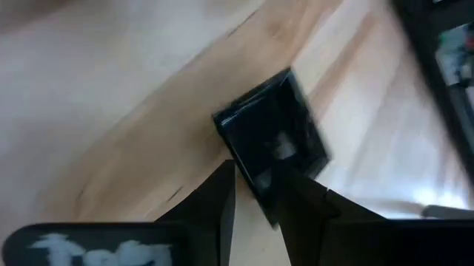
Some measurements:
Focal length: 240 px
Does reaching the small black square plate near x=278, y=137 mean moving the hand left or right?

Right.

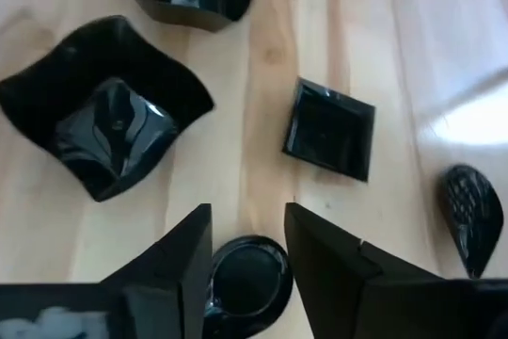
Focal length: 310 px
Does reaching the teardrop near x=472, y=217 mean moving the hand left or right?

Right.

